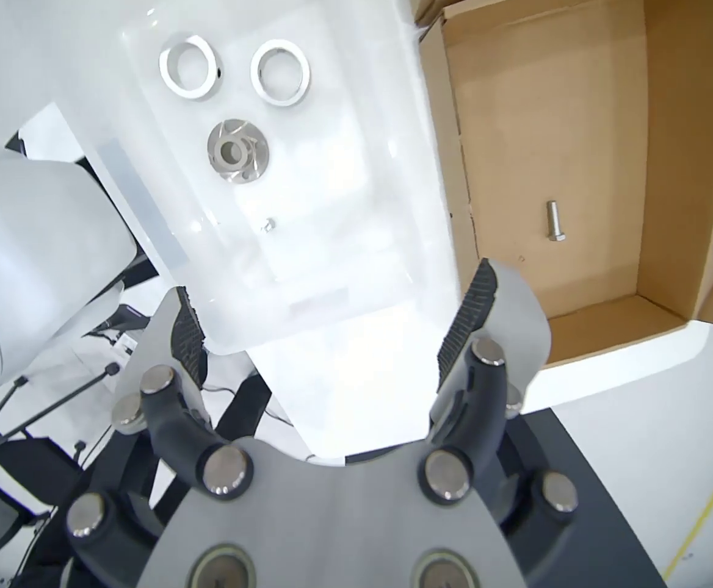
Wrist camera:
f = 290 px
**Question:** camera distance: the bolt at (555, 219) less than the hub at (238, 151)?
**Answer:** No.

